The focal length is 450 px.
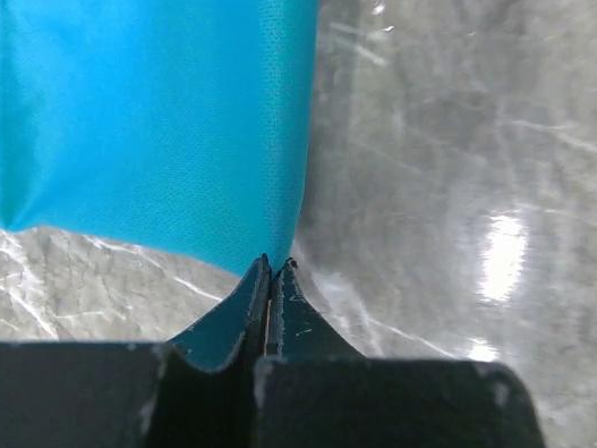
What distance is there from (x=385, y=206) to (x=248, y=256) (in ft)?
0.208

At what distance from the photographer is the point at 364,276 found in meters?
0.200

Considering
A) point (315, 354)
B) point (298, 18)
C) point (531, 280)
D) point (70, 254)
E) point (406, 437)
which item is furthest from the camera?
point (70, 254)

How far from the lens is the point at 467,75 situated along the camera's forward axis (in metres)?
0.183

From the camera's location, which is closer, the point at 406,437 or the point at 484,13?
the point at 406,437

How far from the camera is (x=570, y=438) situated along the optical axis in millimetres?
193

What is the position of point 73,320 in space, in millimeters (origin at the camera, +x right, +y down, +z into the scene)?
(-117, 50, 228)

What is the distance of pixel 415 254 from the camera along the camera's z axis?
195 millimetres

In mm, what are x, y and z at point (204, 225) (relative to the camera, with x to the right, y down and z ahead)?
(-42, 0, 197)

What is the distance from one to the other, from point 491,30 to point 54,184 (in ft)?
0.680

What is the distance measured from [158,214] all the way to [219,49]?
0.078 meters

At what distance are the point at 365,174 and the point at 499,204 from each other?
5.7cm

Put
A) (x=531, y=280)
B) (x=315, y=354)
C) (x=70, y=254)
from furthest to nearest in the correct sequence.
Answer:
1. (x=70, y=254)
2. (x=531, y=280)
3. (x=315, y=354)

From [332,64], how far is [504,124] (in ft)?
0.250

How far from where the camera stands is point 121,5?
0.191 meters

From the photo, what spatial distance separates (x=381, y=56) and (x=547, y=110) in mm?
71

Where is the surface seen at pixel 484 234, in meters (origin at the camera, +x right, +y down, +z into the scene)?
(0.079, 0.004, 0.189)

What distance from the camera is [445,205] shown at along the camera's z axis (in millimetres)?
190

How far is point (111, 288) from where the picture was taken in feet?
0.728

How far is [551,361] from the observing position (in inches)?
7.50

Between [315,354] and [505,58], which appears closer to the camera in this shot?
[315,354]

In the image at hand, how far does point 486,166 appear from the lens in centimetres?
18.6

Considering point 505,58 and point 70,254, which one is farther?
point 70,254
